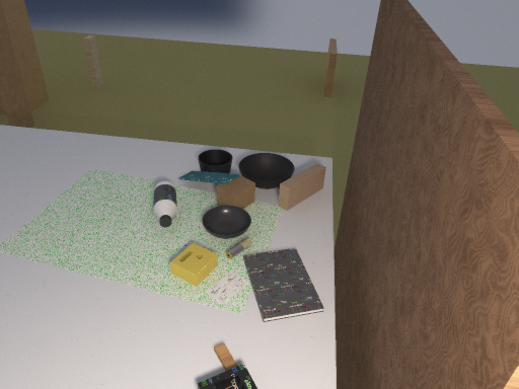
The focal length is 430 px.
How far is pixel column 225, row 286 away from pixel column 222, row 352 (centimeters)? 18 centimetres
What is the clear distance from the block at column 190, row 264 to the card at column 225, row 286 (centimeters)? 2 centimetres
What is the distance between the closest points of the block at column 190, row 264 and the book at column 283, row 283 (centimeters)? 6 centimetres
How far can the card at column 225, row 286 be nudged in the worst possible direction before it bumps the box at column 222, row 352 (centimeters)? 10 centimetres
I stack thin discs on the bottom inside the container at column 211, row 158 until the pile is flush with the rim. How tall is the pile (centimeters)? 4 centimetres
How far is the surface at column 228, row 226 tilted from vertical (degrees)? 89 degrees
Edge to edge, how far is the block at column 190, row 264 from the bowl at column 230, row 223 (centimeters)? 6 centimetres
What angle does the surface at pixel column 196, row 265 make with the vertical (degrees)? 89 degrees
